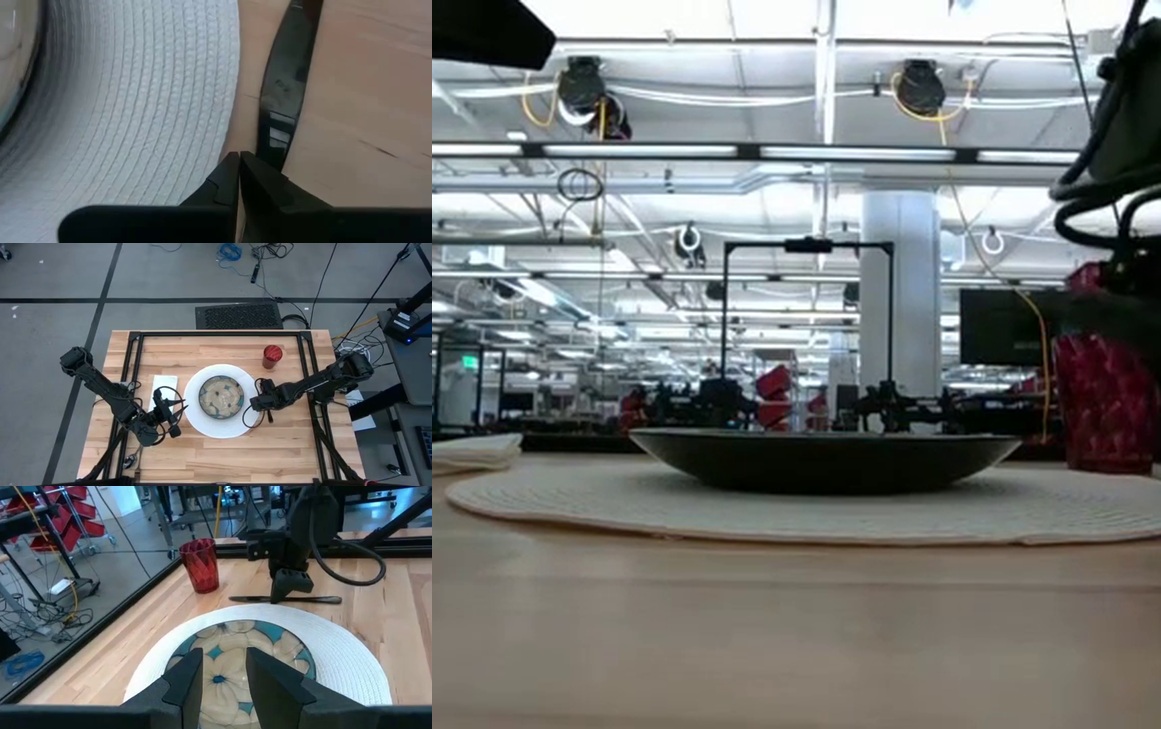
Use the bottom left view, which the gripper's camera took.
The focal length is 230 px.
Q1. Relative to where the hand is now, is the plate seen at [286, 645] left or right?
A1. Right.

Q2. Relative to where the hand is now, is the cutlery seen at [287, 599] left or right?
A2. Right.

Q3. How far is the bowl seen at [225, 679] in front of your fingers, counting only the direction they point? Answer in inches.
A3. 7.7 in.

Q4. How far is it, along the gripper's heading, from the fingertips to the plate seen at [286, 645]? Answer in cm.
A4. 22.4 cm.

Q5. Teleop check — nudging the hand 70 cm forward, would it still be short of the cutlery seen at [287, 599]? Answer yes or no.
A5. No.

